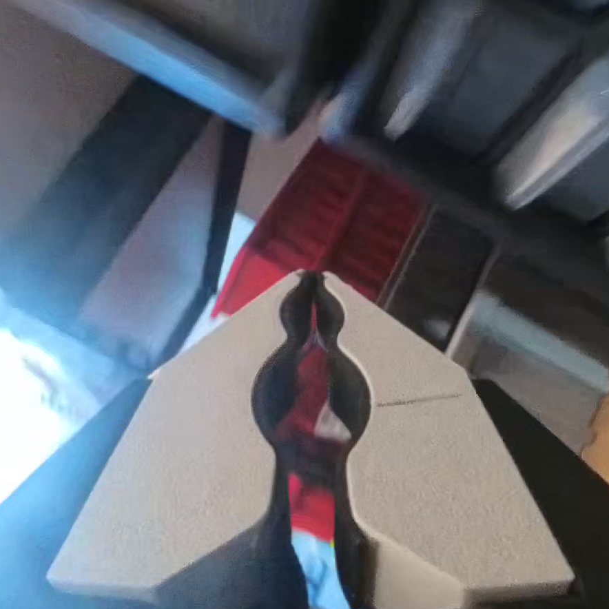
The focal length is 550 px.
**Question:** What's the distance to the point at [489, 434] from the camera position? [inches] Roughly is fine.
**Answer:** Roughly 3 in

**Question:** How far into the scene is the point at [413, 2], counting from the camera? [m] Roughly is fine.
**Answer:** Roughly 0.14 m

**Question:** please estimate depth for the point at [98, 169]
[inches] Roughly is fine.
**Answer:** Roughly 22 in

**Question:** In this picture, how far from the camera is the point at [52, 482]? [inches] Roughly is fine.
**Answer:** Roughly 3 in

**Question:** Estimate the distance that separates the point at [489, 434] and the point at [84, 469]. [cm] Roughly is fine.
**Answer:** Roughly 6 cm

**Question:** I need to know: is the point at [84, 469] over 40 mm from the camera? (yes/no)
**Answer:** Yes

